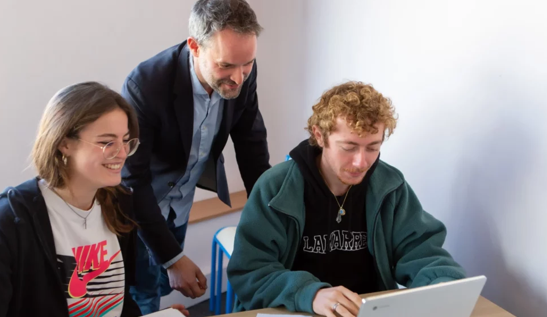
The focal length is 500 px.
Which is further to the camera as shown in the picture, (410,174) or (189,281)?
(410,174)

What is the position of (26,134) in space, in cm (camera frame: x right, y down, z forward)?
(-102, -10, 208)

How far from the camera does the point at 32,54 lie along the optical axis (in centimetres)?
202

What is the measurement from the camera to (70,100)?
47.1 inches

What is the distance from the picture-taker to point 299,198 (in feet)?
4.62

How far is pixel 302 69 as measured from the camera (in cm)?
244

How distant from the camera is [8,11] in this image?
1922 millimetres

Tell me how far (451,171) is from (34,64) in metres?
1.67

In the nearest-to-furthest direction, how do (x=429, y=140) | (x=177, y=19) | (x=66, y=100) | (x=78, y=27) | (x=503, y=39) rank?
(x=66, y=100), (x=503, y=39), (x=429, y=140), (x=78, y=27), (x=177, y=19)

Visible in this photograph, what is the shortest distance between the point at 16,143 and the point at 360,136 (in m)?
1.49

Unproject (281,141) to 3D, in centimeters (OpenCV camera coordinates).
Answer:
(4, -9, 270)

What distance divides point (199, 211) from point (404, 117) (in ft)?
4.22

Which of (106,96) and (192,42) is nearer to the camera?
(106,96)

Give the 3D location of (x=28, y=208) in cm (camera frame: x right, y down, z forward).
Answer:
(-55, 11, 113)

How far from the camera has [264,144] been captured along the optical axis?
1896 mm

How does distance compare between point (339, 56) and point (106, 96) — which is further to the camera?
point (339, 56)

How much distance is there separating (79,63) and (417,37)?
1415 mm

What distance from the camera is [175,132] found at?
161 centimetres

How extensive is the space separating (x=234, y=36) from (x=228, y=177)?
1.67 m

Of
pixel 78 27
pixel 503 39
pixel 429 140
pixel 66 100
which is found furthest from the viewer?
pixel 78 27

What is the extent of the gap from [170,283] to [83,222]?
17.2 inches

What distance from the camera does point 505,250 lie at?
151cm

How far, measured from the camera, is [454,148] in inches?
65.1
